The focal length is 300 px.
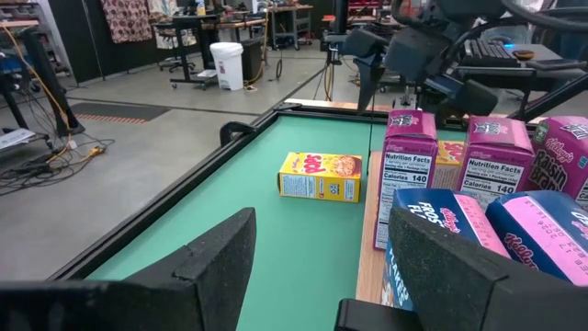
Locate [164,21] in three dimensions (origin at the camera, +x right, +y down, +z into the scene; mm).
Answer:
(-1601, -1781, 3588)

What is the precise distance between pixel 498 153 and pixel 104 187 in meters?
2.091

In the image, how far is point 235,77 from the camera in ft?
10.853

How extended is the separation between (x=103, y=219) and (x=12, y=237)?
0.417 metres

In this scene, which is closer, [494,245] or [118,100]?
[494,245]

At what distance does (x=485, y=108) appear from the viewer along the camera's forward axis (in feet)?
1.021

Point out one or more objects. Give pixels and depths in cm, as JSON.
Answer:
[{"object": "blue boxes", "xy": [452, 208], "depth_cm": 15.4}]

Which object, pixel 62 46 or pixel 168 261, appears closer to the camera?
pixel 168 261

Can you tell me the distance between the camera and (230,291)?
0.255 ft

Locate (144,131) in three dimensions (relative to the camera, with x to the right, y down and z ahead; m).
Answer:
(-1.291, -0.316, 2.518)

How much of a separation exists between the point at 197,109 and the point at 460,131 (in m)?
2.676

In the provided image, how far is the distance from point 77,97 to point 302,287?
4.106 meters

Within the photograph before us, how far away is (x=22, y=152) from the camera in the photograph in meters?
2.206

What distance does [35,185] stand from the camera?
1866 millimetres

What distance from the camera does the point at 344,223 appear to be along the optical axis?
0.400 meters

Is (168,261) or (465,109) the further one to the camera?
(465,109)

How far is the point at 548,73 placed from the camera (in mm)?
758

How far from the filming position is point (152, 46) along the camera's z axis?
414.2 cm
